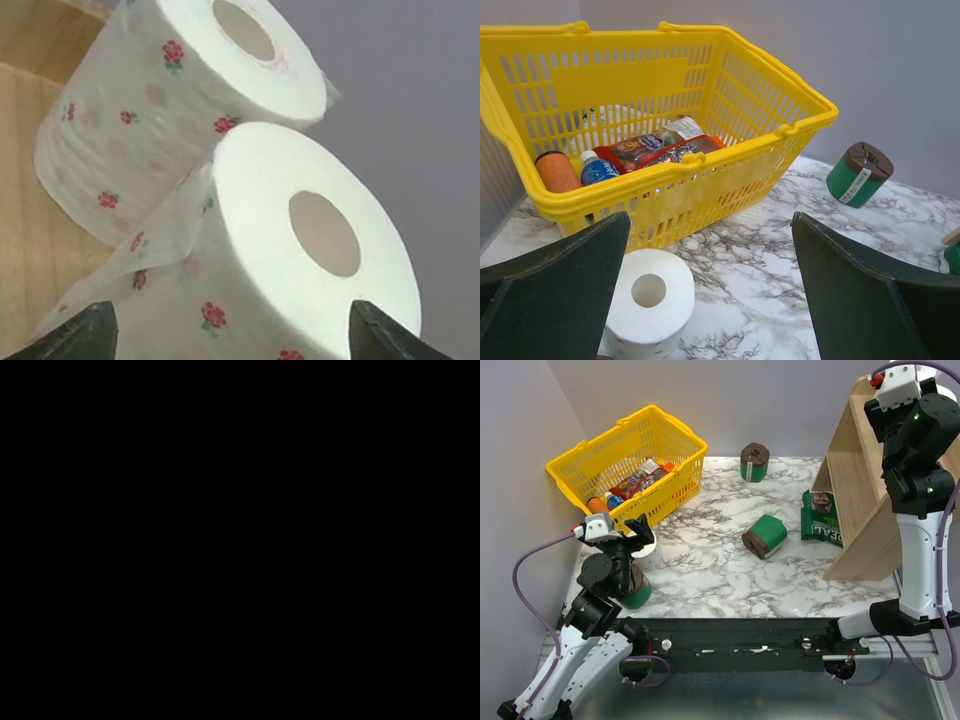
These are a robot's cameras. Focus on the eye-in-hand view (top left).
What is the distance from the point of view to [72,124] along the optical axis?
0.915ft

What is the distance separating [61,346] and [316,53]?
1.524 feet

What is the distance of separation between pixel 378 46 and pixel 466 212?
0.162 metres

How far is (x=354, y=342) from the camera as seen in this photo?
136 millimetres

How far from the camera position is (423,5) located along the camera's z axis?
0.457 m

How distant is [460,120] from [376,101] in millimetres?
78

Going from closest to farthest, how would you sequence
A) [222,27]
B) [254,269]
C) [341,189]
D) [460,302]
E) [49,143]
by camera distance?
[254,269]
[341,189]
[222,27]
[49,143]
[460,302]

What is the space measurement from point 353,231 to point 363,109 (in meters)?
0.272

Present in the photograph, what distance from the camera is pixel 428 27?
1.477 ft

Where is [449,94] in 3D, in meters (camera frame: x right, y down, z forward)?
(0.155, -0.062, 0.427)

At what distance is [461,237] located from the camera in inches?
15.91

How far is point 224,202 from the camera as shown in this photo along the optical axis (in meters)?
0.191

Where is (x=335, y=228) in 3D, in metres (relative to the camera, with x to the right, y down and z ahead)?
(0.038, 0.020, 0.230)

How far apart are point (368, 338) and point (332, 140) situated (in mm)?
398

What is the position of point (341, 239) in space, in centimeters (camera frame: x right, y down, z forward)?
(4.1, 2.4, 22.9)

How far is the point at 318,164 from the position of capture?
0.245m

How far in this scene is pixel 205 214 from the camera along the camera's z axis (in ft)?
0.633

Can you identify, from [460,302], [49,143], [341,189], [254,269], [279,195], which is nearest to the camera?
[254,269]

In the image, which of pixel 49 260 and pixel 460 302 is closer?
pixel 49 260

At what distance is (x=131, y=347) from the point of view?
0.217 meters

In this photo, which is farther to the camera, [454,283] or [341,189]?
[454,283]

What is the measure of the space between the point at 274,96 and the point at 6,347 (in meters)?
0.154
